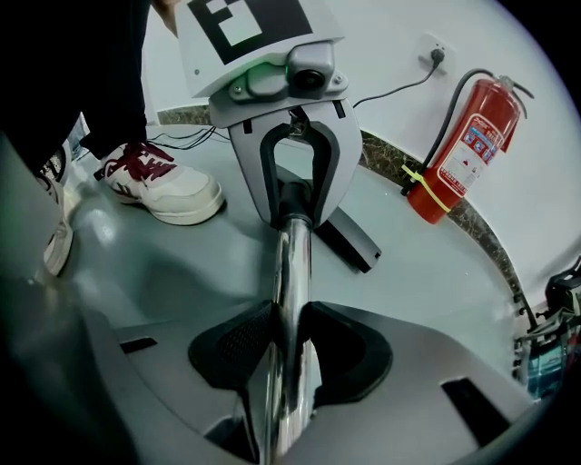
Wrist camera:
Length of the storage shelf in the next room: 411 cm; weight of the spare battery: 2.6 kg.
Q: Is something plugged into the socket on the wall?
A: Yes, a black plug with a cable is in the wall socket.
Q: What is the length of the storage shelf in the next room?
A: The storage shelf in the next room is 411 cm long.
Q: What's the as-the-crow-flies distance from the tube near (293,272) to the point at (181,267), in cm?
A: 15.6 cm
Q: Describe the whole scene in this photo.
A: A gripper with black fingers holds a shiny metal pole, with a second grey and black gripper-like device at the pole's far end. A person in dark trousers and white and dark red sneakers stands on the left on a grey floor. A red fire extinguisher stands by the white wall on the right, near a socket with a black plug in it.
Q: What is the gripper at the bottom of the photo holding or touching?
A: It is gripping a shiny metal pole between its black fingers.
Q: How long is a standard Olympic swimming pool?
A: A standard Olympic swimming pool is 50 metres long.
